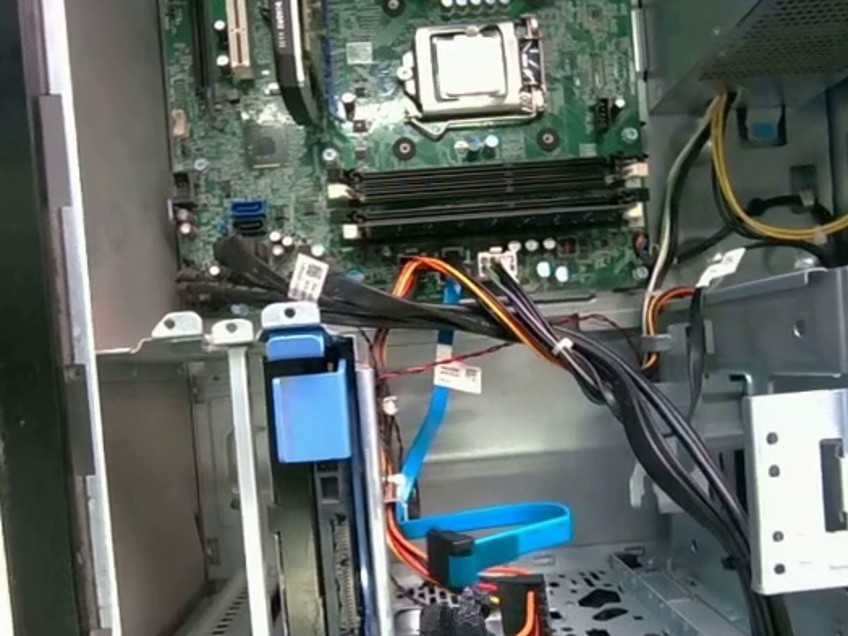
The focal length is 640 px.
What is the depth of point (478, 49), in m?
0.326
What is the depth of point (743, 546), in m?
0.222
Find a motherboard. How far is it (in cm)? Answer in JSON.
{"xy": [358, 127], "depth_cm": 32.7}
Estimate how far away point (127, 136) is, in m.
0.282
